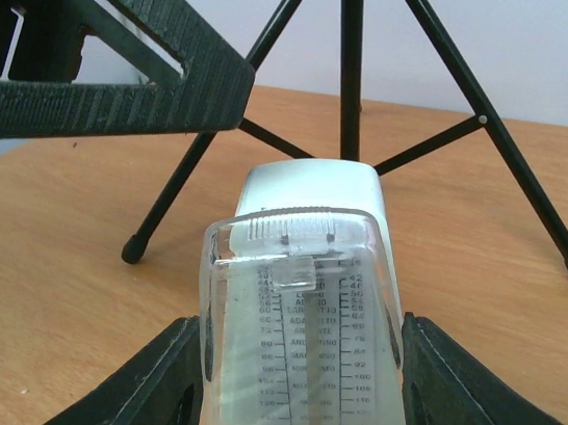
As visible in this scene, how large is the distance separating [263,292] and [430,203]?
1.197ft

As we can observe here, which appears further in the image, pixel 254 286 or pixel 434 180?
pixel 434 180

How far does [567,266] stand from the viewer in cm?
31.6

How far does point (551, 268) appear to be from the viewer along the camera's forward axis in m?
0.337

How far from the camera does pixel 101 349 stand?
1.009ft

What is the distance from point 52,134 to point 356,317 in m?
0.076

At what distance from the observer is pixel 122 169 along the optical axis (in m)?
0.522

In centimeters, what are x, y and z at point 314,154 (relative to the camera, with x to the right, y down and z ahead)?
(4.0, -7.5, 52.3)

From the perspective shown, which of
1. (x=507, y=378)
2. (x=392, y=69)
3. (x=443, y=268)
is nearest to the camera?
(x=507, y=378)

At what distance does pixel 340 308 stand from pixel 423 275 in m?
0.268

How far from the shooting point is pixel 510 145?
0.297 metres

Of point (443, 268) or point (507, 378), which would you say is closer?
point (507, 378)

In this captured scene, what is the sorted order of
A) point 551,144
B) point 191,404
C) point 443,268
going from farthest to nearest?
point 551,144 → point 443,268 → point 191,404

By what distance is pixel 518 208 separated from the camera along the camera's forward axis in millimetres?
406

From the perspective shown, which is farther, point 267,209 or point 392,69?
point 392,69

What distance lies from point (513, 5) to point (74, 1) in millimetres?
524

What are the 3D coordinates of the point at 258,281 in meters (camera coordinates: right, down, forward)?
(-0.006, 0.016, 0.095)

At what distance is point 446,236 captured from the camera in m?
0.379

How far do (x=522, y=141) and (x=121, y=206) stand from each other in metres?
0.500

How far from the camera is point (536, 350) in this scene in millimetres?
278

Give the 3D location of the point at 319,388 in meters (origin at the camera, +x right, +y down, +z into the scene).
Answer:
(0.009, 0.042, 0.098)

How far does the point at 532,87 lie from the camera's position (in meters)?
0.532

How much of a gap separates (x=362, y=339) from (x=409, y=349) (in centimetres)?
2.0
